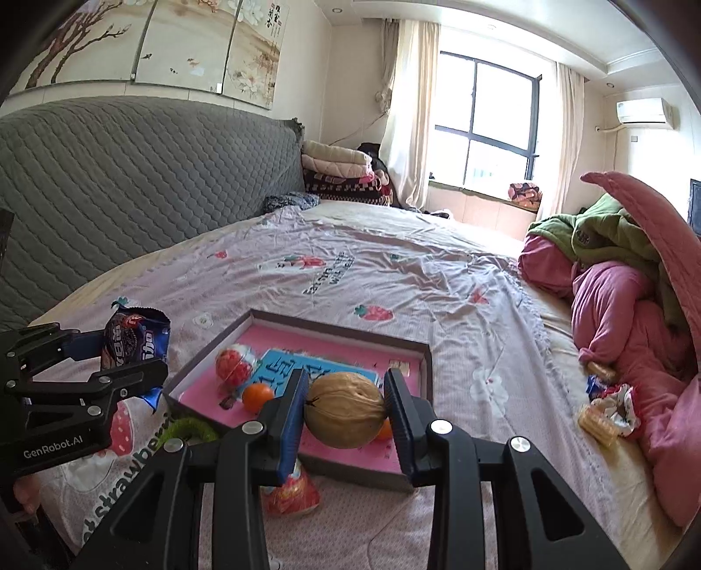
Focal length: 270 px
> Please report the distance between the lens and the tray at <421, 350>. I need it in centimeters. Tell me briefly.
39.8 cm or so.
> What distance is the tan walnut at <344, 409> from the camera at in centimeters? Answer in a sentence.
The camera is 9.6 cm from the tan walnut at <344, 409>.
> The spot at pixel <448, 315>: more than 100 cm from the lens or not?
no
> I'd like the distance from the camera to the grey quilted headboard at <132, 185>. I need it in centimeters. Answer in a sentence.
The depth is 57.6 cm.
> Find the distance between the blue card at <281, 364> and the camera. I need it in centimeters. Tell me briefly.
Close to 37.3 cm.
> Given the spot at pixel <548, 171> and the spot at pixel <208, 394>, return the one closer to the camera. Tell me briefly.
Looks like the spot at pixel <208, 394>.
> What's the as-the-crow-flies distance from the tan walnut at <344, 409> to the grey quilted headboard at <132, 185> in centimeters? Tell me briefly.
Best guess: 92.8 cm.
